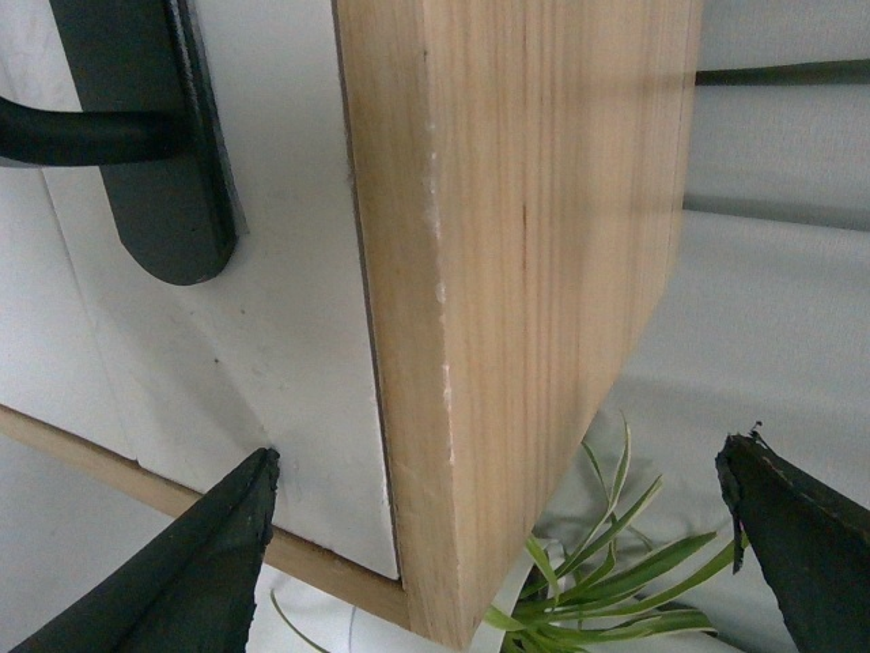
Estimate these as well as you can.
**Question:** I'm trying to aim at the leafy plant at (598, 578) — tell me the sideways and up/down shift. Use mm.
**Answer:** Right 126 mm; down 327 mm.

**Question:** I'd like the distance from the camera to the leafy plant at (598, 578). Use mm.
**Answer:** 442 mm.

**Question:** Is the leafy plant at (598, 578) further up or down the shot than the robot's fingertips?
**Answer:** Down.

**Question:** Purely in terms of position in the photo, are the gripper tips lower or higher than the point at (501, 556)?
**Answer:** Higher.

